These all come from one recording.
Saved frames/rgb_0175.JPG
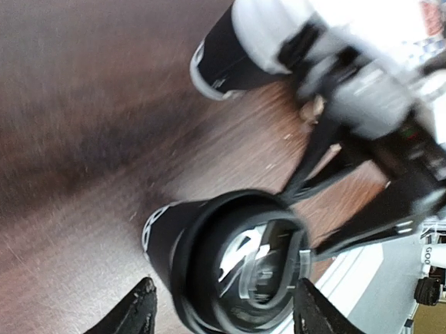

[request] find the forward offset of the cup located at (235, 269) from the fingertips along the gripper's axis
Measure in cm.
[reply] 1.5 centimeters
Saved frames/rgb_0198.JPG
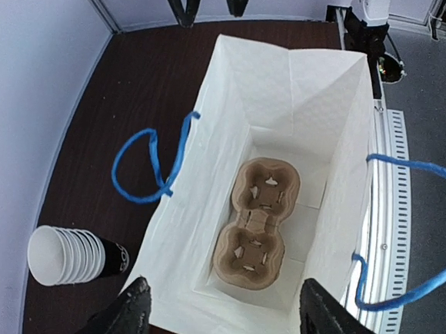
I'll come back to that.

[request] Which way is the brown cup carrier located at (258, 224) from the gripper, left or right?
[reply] Right
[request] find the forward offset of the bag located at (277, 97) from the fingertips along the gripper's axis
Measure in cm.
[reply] 25.8 centimeters
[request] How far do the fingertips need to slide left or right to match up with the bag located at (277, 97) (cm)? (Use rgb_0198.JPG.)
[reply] 6.6 centimeters to the right
